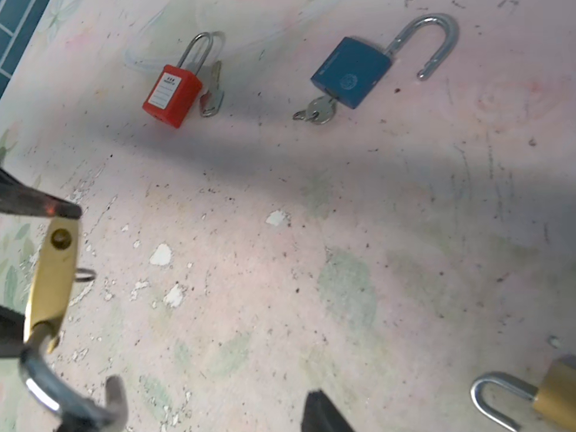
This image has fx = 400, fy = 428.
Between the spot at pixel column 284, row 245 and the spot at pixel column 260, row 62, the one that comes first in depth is the spot at pixel column 284, row 245.
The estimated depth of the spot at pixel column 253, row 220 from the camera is 28.0 cm.
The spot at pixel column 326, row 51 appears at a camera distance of 29.9 cm.
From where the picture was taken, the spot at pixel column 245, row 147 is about 30.3 cm away.
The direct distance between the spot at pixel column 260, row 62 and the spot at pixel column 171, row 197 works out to 12.8 cm.
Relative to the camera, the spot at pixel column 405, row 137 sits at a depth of 25.5 cm.
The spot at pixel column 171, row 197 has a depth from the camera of 32.0 cm.
